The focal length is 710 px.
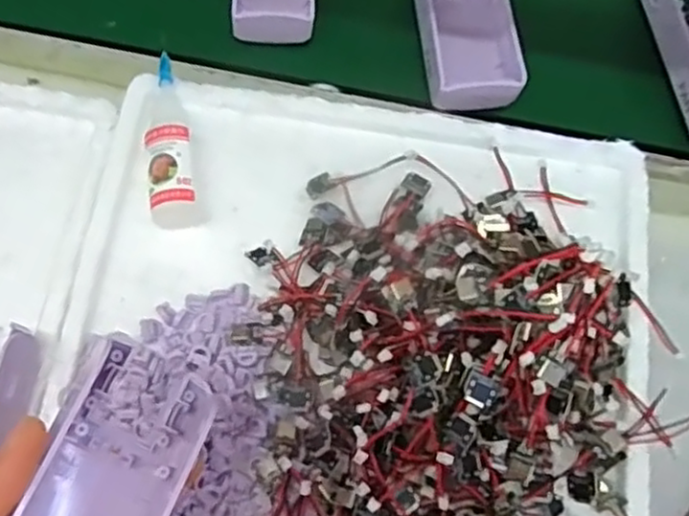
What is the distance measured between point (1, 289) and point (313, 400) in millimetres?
154

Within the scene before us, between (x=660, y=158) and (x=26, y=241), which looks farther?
(x=660, y=158)

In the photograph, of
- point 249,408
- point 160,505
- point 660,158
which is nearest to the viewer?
point 160,505

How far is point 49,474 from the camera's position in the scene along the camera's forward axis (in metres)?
0.20

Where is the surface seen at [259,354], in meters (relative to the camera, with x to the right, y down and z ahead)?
(-0.038, 0.042, 0.307)

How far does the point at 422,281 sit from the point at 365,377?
1.83 inches

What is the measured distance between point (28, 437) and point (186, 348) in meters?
0.12

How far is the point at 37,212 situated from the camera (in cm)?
32.7

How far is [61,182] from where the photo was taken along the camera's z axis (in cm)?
33.1

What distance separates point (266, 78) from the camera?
0.40 meters

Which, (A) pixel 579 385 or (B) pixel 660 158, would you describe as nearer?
(A) pixel 579 385

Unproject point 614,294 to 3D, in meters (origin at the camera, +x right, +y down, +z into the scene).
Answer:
(0.104, 0.014, 0.297)

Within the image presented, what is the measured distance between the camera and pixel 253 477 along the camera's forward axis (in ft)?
0.96

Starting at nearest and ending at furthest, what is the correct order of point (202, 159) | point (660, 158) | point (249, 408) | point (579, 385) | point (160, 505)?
point (160, 505), point (579, 385), point (249, 408), point (202, 159), point (660, 158)

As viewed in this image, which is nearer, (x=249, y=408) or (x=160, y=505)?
(x=160, y=505)

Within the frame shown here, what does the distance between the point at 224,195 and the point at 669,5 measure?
0.852ft

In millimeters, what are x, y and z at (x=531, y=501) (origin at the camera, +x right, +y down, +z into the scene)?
(75, 100, 304)

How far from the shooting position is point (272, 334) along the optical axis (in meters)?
0.31

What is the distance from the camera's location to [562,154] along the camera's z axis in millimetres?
362

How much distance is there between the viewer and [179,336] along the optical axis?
310 millimetres

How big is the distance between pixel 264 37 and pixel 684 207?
0.761ft

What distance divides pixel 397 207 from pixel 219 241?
8.4cm

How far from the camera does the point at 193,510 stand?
278 millimetres
